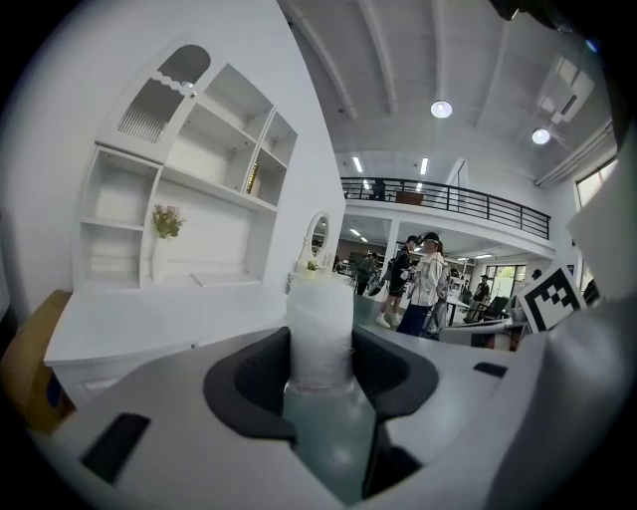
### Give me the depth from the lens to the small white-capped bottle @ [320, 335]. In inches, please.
3.2 inches.

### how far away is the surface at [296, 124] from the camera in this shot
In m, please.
1.138 meters.

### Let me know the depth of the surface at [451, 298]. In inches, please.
79.5 inches.

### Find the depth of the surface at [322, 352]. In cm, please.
7.9 centimeters.

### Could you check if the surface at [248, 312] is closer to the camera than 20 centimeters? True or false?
False.

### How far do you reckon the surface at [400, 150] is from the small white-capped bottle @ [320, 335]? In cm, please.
600.3 centimeters.

